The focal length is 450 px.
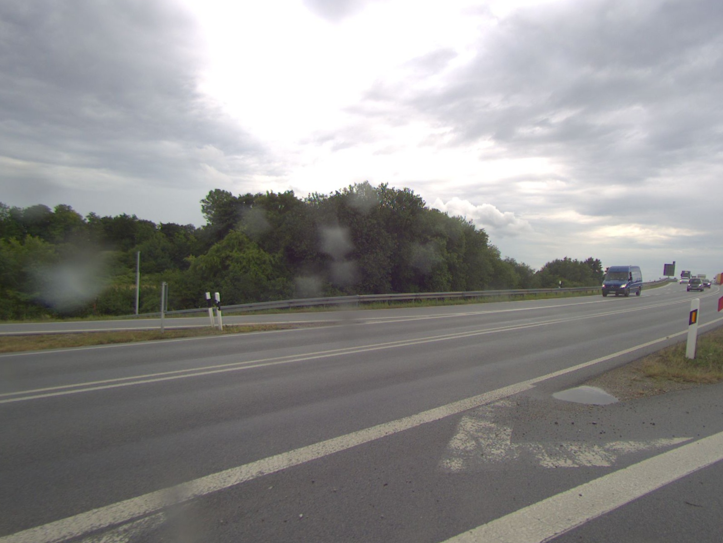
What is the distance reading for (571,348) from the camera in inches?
343

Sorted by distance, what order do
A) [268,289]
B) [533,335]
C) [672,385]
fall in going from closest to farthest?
[672,385] < [533,335] < [268,289]

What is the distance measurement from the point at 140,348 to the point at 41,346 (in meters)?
2.13

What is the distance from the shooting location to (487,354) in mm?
8145

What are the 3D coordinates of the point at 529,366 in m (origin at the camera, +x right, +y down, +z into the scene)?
(2.59, 1.41, 6.91)

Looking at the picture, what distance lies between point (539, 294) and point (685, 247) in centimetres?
2645

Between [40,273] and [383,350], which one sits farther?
[40,273]

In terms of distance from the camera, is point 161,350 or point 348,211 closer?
point 161,350

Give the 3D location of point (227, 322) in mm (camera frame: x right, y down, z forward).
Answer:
(-4005, 1449, 13281)

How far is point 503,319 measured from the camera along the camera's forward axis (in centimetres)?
1458

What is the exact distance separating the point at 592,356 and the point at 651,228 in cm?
335

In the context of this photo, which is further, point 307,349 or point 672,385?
point 307,349

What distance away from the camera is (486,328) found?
12.3 metres

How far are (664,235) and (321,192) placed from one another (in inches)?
1189

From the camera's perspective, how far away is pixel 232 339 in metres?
10.1

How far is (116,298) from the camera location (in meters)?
32.4

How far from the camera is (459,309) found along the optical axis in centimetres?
1941

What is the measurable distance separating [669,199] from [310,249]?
26.8 m

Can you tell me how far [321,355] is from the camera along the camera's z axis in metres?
8.44

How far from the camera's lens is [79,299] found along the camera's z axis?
1216 inches

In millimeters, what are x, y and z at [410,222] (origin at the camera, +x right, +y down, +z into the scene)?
(4345, -4187, 40153)

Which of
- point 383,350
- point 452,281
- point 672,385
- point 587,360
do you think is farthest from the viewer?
point 452,281

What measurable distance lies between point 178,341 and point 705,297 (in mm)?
10822
